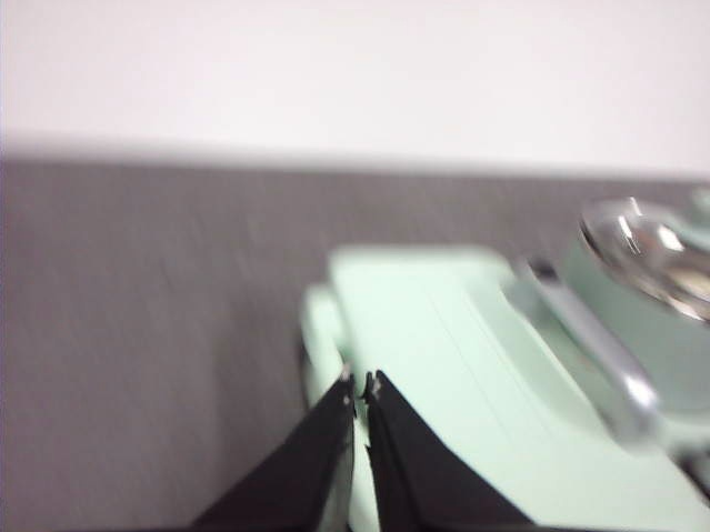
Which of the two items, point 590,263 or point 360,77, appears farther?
point 360,77

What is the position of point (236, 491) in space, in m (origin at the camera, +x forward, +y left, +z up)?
(0.075, 0.018, -0.034)

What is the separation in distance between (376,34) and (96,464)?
23.63 inches

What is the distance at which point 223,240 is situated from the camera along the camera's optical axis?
56.9 cm

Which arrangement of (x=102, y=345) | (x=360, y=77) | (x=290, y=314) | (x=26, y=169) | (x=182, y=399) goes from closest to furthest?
(x=182, y=399), (x=102, y=345), (x=290, y=314), (x=26, y=169), (x=360, y=77)

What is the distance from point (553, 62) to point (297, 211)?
18.47 inches

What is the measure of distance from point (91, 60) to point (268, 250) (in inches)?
13.02

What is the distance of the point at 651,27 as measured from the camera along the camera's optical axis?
2.560 feet

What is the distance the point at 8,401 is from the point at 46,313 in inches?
3.78

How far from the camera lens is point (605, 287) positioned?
356mm

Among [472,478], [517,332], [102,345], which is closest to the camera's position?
[472,478]

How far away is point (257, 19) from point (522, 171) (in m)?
0.483

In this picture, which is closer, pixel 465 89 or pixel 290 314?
pixel 290 314

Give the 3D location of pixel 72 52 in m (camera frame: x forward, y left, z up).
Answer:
(0.616, 0.340, 0.257)

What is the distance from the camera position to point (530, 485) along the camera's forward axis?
10.17 inches

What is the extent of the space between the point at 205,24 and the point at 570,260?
51.8cm

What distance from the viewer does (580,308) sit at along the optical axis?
1.099 feet

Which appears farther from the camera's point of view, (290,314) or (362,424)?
(290,314)

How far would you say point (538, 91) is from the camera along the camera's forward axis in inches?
31.40

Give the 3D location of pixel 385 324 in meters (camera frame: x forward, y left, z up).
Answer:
(0.350, -0.021, -0.041)

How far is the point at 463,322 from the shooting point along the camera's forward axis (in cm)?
36.3

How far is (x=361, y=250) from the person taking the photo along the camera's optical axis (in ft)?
1.940

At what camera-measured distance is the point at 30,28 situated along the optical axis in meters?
0.591
